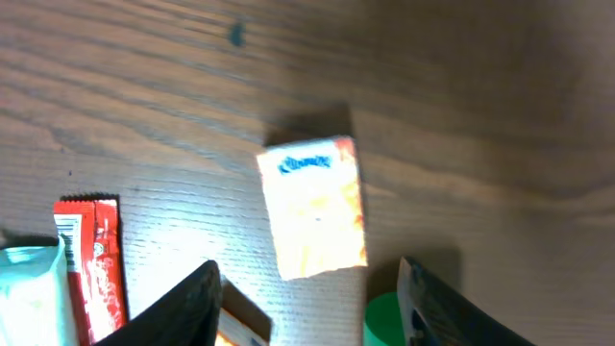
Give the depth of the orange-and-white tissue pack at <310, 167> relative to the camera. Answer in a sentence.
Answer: Relative to the camera, the orange-and-white tissue pack at <310, 167> sits at a depth of 165 mm.
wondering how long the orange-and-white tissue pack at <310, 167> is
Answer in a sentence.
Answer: Tip to tip, the orange-and-white tissue pack at <310, 167> measures about 73 mm.
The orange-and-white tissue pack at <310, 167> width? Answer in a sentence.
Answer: The real-world width of the orange-and-white tissue pack at <310, 167> is close to 50 mm.
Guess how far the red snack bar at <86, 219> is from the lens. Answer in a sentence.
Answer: The red snack bar at <86, 219> lies at roughly 176 mm from the camera.
